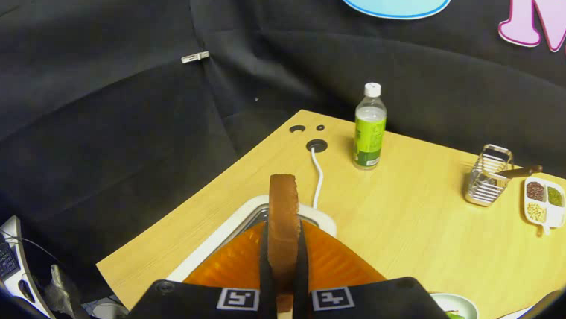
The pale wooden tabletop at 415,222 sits 39.9 centimeters from the camera.
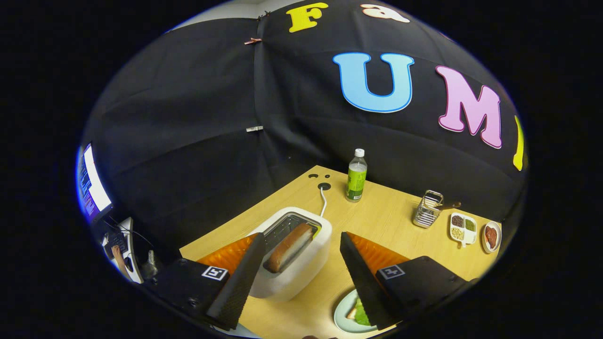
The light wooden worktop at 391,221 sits 43.9 centimeters from the camera.
